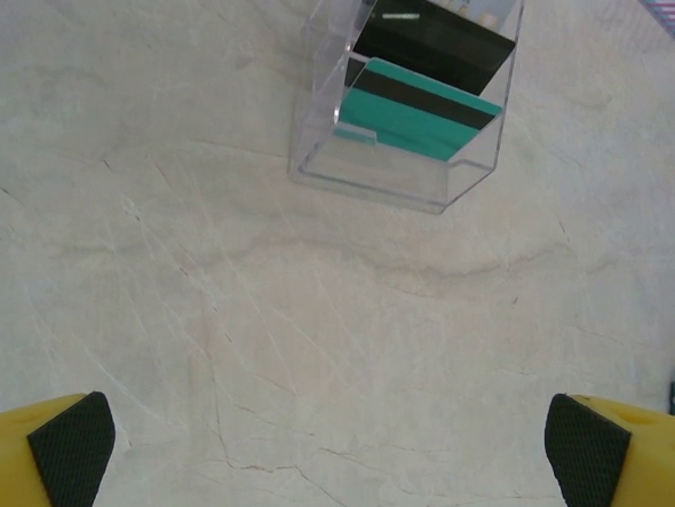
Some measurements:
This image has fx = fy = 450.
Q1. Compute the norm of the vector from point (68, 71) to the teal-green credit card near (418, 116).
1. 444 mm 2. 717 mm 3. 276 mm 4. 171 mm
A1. 4

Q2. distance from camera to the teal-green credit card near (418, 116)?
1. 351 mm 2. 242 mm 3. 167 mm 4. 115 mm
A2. 2

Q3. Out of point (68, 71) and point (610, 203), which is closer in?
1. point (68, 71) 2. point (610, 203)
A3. 1

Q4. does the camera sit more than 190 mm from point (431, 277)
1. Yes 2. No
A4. 1

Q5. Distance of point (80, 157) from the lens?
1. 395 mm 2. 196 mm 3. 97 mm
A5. 2

